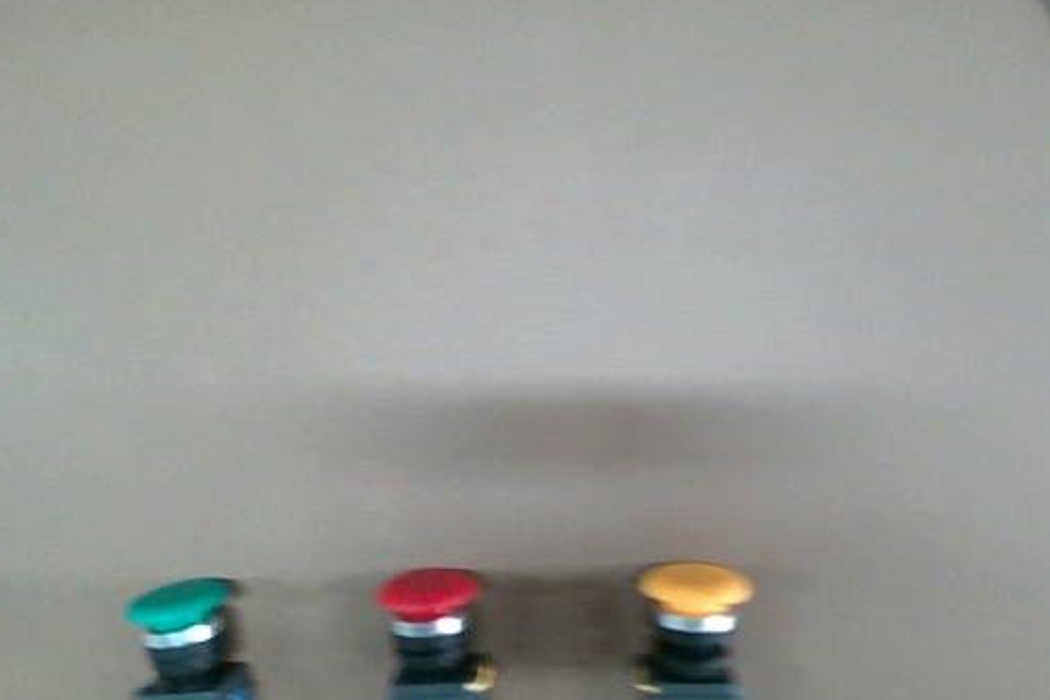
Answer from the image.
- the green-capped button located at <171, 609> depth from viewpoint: 12.3 inches
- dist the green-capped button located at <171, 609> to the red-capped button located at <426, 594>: 3.9 inches
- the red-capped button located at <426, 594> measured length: 1.5 inches
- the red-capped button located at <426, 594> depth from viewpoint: 12.3 inches
